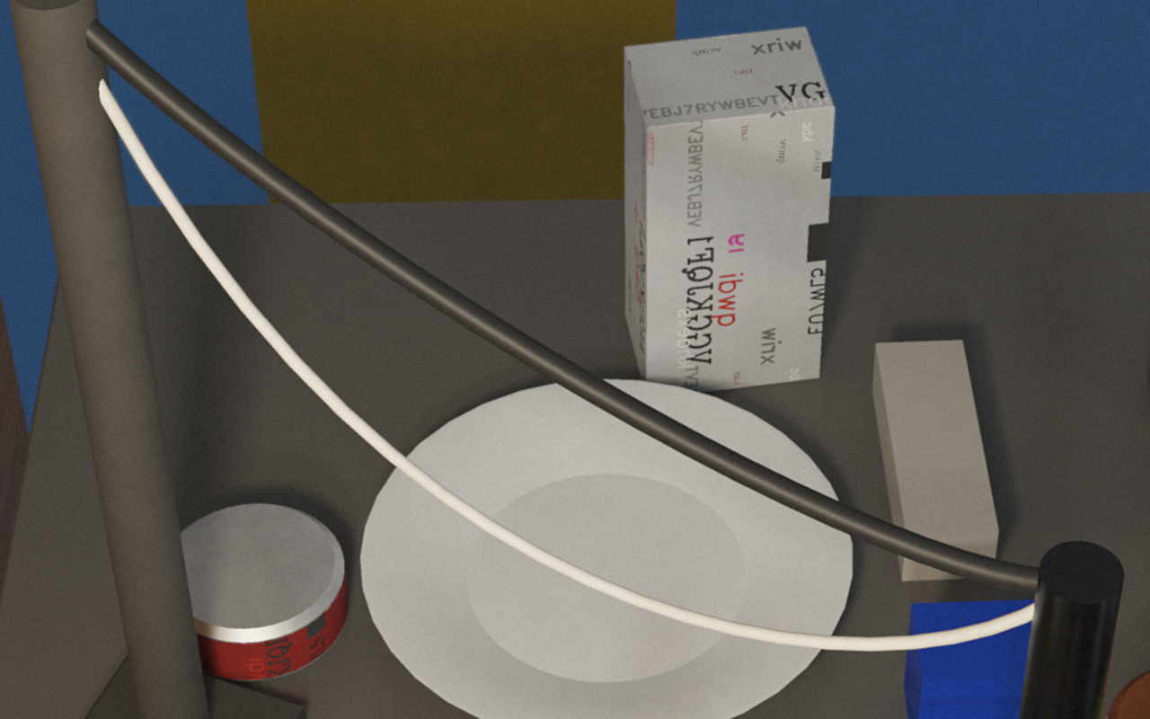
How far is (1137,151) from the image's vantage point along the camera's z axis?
10.064 ft

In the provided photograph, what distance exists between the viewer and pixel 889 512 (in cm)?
142.5

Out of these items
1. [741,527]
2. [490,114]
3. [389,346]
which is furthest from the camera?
[490,114]

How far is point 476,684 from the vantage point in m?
1.334

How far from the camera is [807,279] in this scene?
1443 millimetres

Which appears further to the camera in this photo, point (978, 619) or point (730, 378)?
point (730, 378)

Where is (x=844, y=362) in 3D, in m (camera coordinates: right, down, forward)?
(0.136, 0.002, 1.500)

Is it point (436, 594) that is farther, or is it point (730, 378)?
point (730, 378)

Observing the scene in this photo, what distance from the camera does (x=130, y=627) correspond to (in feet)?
4.093

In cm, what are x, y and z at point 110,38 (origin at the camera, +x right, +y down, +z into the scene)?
(-16.1, -11.2, 103.7)

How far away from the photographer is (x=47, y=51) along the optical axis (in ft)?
3.389

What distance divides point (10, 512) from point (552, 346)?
0.359m

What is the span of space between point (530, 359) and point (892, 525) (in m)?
0.140

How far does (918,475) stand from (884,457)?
48 mm

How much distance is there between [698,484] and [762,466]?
37.8cm

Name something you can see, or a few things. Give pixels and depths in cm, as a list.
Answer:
- box [727, 208]: 140.4 cm
- plate [615, 529]: 141.5 cm

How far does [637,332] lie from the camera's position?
4.876ft

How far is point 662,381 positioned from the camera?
58.10 inches
